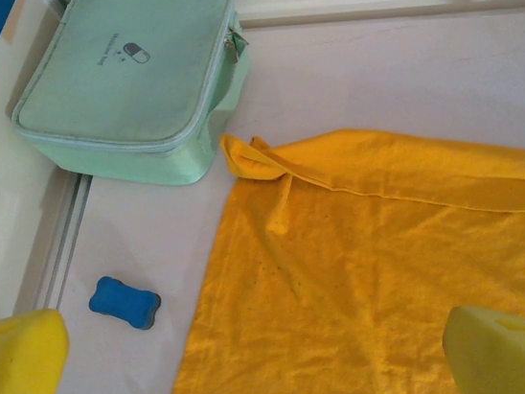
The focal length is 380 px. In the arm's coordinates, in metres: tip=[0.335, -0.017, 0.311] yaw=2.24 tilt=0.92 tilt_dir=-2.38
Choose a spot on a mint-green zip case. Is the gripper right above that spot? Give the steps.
Mint-green zip case: pixel (132, 63)
Spot straight below the gripper: (296, 362)
Error right in the image ≈ -0.162 m
Error up in the image ≈ 0.309 m
Image right, in the arm's axes = (cos(yaw), sin(yaw)) = (cos(2.24), sin(2.24)) = (-0.620, 0.784)
Image up, in the arm's axes = (-sin(yaw), cos(yaw)) = (-0.784, -0.620)
Move = error right × image right + error up × image up = -0.162 × (-0.620, 0.784) + 0.309 × (-0.784, -0.620) = (-0.142, -0.319) m
New position = tip + move = (0.335, -0.017) + (-0.142, -0.319) = (0.193, -0.336) m
Distance to move = √((-0.142)² + (-0.319)²) = 0.349 m
Lined up (within 0.02 m)? 0.349 ≥ 0.02, so no
